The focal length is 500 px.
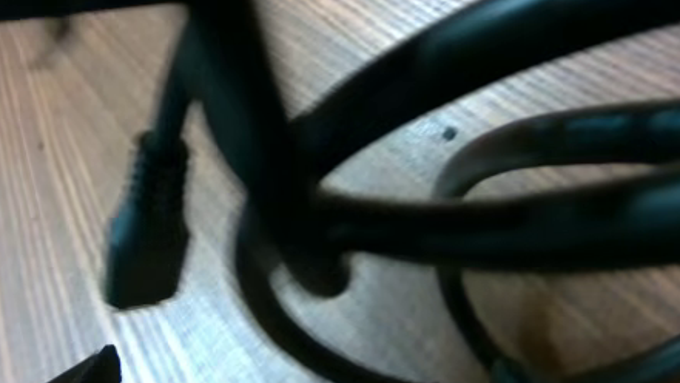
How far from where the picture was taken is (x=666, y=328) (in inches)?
4.33

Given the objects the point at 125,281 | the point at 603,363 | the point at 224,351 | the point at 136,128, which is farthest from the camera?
the point at 136,128

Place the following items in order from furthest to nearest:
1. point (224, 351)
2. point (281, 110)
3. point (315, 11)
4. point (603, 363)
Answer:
point (315, 11), point (224, 351), point (603, 363), point (281, 110)

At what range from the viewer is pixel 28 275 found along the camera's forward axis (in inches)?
9.17

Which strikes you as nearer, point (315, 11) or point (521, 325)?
point (521, 325)

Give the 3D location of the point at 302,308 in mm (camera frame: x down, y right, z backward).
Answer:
(36, -12, -154)

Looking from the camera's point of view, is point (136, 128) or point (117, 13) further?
point (117, 13)

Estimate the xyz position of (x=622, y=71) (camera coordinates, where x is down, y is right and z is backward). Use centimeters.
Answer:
(-3.0, 7.1, -13.0)

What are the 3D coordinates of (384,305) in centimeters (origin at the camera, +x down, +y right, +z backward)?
(3.2, 1.2, -14.2)

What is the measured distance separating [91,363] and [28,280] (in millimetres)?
184

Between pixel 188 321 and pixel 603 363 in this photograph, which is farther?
pixel 188 321

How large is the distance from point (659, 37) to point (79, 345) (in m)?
0.225

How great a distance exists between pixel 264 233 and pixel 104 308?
16.0 centimetres

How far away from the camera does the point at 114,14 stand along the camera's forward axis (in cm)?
26.2

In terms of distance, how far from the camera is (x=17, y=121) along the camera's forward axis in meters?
0.284

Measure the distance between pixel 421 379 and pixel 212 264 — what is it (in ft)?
0.277

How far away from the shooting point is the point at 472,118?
0.479 feet

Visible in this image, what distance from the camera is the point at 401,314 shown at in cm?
13.9

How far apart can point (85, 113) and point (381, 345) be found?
0.197 m

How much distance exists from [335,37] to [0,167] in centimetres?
22.2

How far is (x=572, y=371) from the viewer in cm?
11.6

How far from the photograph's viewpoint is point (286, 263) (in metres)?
0.076

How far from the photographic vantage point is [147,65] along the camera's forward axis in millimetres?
233
